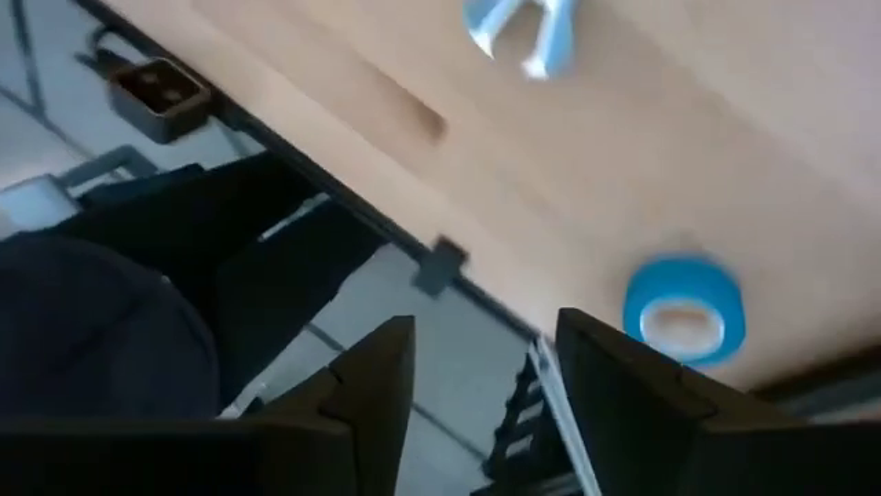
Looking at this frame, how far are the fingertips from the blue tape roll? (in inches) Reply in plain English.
I'd put it at 7.1 inches.

